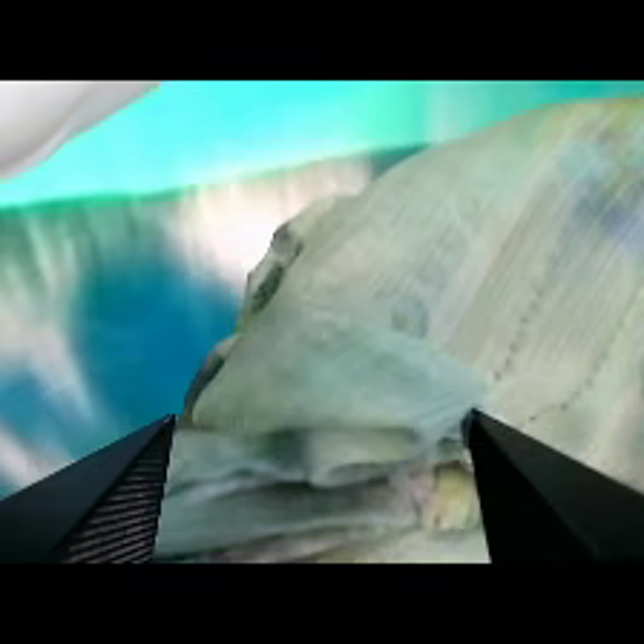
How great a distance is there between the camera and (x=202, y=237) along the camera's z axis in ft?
0.688

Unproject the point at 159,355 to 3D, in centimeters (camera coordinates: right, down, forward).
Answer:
(-4.3, 0.7, 21.3)

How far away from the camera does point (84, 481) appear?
94mm

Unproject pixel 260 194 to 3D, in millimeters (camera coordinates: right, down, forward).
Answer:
(-12, -43, 214)

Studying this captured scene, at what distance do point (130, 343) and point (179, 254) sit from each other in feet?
0.101

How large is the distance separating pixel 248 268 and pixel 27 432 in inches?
3.24

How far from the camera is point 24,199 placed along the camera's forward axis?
0.188 meters

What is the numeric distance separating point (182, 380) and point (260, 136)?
7.9 centimetres

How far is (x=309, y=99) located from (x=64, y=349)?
0.106 metres

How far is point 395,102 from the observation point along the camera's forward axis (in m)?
0.224

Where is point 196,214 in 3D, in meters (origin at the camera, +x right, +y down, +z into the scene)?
(-0.031, -0.036, 0.207)

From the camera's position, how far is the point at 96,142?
7.59 inches

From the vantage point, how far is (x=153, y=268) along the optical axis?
0.206 m

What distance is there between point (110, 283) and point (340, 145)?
8.4cm

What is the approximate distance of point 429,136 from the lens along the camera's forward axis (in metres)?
0.232

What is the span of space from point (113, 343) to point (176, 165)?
0.184ft

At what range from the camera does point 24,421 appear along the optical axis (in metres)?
0.201

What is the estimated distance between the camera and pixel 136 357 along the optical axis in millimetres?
210
